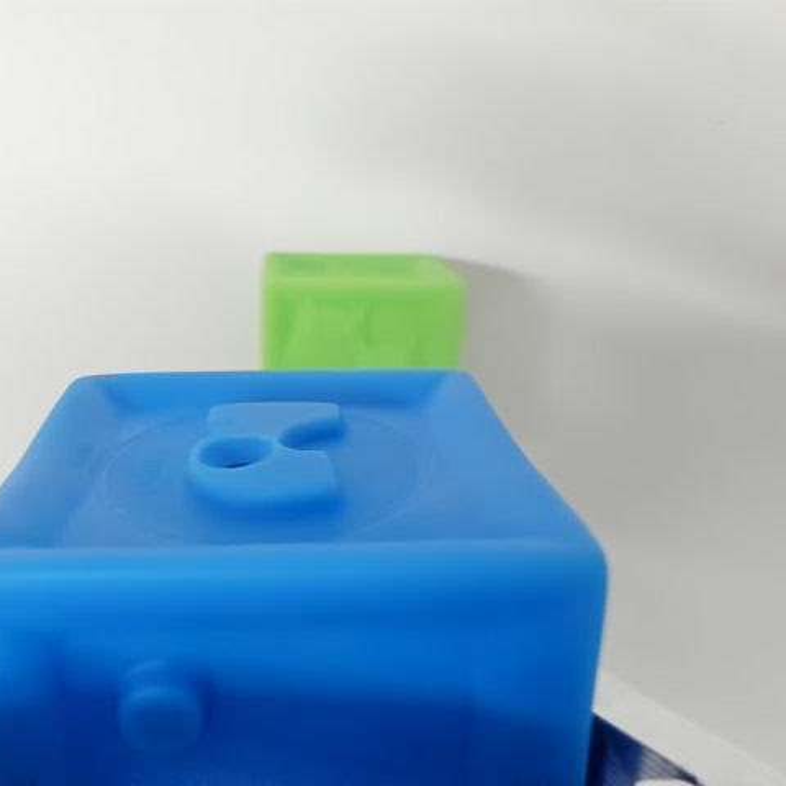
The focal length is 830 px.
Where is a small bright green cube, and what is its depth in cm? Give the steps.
Position in the image: (338, 310)
Opposite edges: (264, 311), (462, 311)
Apparent span = 462 - 264 = 198 px
Actual span ≈ 5.2 cm
Depth = focal length · actual span / apparent span = 830 · 5.2 / 198 = 21.8 cm
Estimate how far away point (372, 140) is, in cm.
25.3
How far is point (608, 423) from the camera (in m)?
0.279
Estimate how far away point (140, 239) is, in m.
0.261
